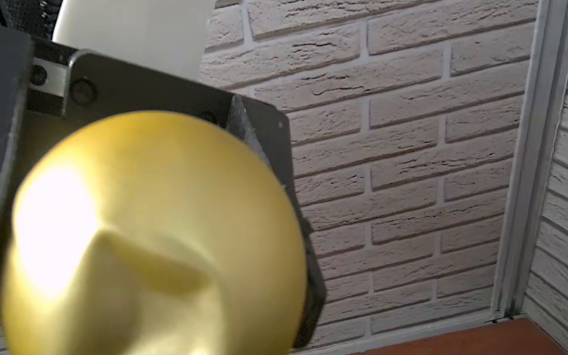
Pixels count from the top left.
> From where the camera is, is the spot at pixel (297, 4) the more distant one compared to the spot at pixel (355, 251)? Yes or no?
no
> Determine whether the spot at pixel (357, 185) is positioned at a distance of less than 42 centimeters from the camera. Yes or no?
no
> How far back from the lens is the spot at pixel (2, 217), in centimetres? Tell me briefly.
Approximately 6.5 centimeters.
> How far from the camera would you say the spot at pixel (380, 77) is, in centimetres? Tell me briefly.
I'd say 64.2 centimeters.
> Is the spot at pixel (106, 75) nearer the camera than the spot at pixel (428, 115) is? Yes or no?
yes
